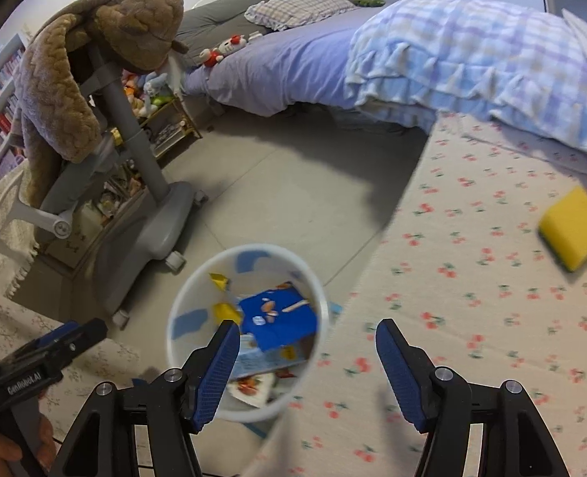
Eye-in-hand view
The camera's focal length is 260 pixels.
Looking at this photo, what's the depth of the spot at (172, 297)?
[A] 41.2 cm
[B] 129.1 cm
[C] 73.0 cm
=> C
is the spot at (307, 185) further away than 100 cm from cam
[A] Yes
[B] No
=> B
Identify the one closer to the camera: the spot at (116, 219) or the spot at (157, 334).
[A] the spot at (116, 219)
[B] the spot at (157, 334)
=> B
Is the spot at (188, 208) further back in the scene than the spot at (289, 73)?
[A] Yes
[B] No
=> A
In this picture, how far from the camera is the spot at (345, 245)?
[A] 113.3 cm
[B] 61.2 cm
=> B
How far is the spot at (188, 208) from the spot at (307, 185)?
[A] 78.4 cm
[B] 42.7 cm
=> B
